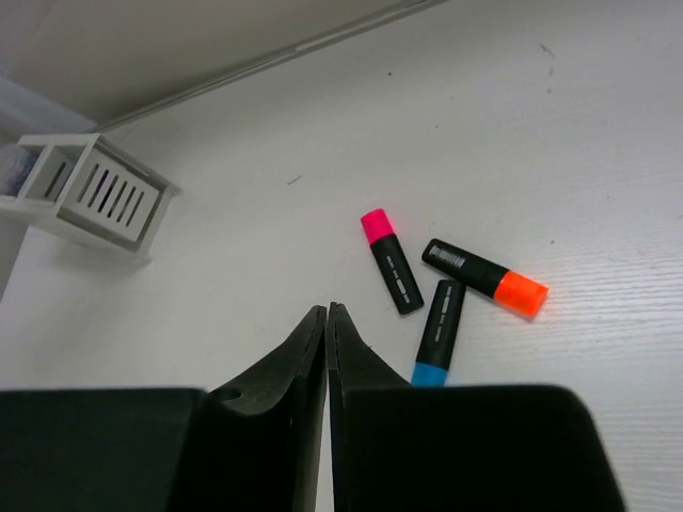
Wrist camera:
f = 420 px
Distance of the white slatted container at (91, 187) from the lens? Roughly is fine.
48 cm

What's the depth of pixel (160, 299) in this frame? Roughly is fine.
52 cm

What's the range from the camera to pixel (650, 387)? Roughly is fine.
28 cm

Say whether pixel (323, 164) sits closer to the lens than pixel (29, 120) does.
Yes

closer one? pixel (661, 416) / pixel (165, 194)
Pixel (661, 416)

